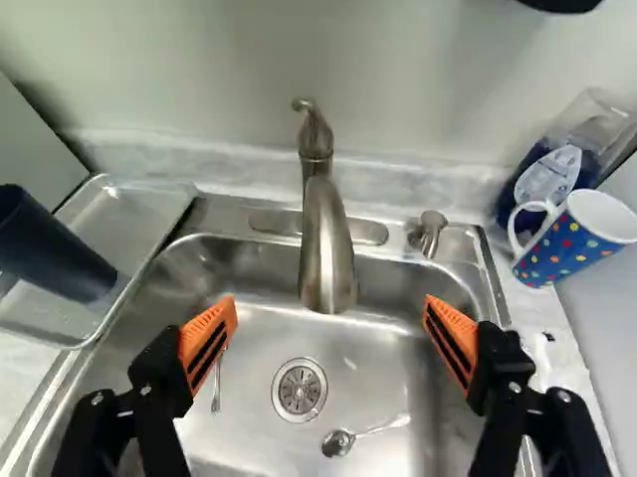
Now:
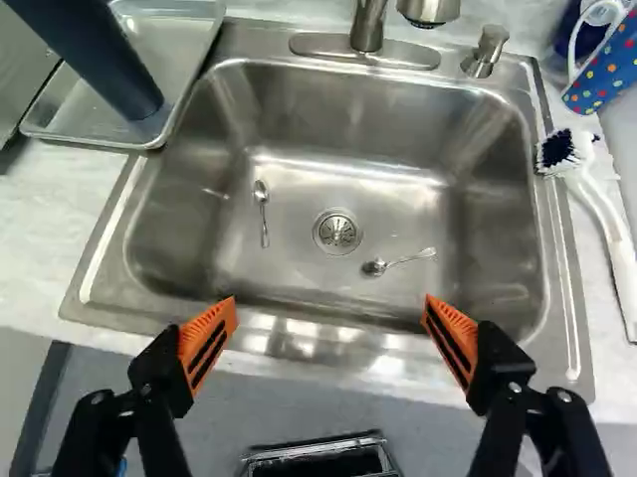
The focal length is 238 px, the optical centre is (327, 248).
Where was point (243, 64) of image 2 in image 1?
[204, 238]
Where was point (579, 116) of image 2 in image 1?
[534, 290]
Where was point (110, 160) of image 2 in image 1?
[45, 352]
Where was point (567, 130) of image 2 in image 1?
[517, 332]
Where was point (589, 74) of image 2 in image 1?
[533, 258]
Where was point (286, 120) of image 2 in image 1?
[249, 275]
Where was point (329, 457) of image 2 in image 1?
out of view
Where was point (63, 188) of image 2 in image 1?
out of view
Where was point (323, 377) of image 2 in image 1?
out of view
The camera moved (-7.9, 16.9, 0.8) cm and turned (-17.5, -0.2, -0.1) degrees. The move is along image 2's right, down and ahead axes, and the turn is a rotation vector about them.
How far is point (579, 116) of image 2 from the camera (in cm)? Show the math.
Same point in image 1: (534, 290)
Lens distortion: too large to triangulate
Estimated depth: about 37.9 cm
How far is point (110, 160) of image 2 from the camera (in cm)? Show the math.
Same point in image 1: (45, 352)
Lens distortion: too large to triangulate
Estimated depth: about 34.2 cm
